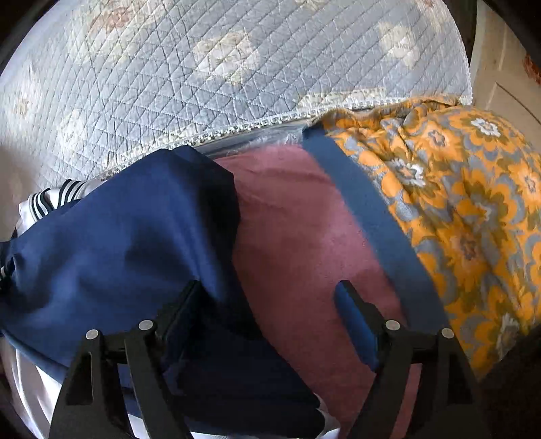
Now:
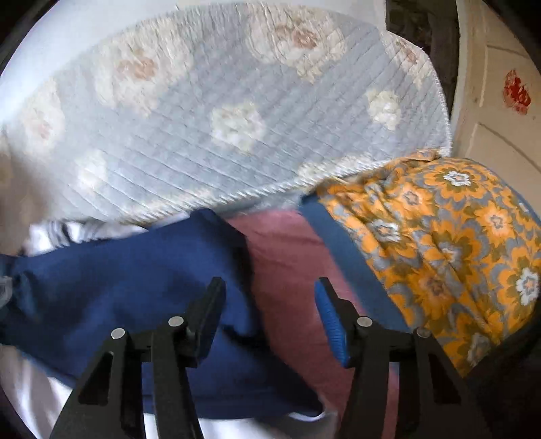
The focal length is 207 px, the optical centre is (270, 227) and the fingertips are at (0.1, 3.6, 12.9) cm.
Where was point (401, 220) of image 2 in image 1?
[428, 161]
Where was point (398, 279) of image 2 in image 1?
[427, 234]
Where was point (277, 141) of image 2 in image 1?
[275, 70]
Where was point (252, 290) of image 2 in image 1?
[240, 244]
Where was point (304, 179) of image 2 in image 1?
[307, 111]
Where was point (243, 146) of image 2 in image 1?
[233, 77]
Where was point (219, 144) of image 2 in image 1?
[205, 78]
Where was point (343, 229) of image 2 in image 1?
[358, 166]
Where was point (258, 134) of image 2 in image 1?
[250, 63]
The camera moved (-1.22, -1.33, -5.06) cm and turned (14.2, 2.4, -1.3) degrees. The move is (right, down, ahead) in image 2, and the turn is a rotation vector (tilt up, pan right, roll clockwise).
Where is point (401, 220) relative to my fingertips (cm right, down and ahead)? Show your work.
Same point in image 1: (428, 161)
Lens distortion: too large to triangulate
Depth ≈ 23.1 cm
Right of the camera ≈ 17.1 cm
Down from the camera ≈ -0.9 cm
Offset = (right, down, depth) - fingertips = (17.1, -0.9, 23.1) - (0.1, 3.6, 12.9) = (17.0, -4.5, 10.2) cm
Would closing now pinch that exact spot? no
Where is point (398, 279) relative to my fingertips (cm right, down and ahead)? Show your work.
Same point in image 1: (427, 234)
Lens distortion: too large to triangulate
Depth ≈ 18.4 cm
Right of the camera ≈ 13.5 cm
Down from the camera ≈ 5.6 cm
Offset = (right, down, depth) - fingertips = (13.5, 5.6, 18.4) - (0.1, 3.6, 12.9) = (13.4, 2.0, 5.5) cm
Would closing now pinch that exact spot? no
